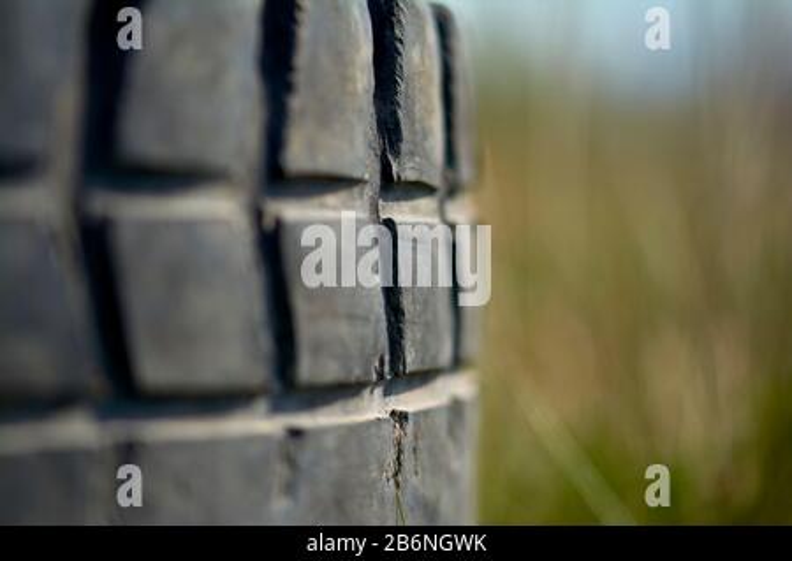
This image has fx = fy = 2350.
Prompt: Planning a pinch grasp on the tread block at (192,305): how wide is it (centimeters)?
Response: 3.3 cm.

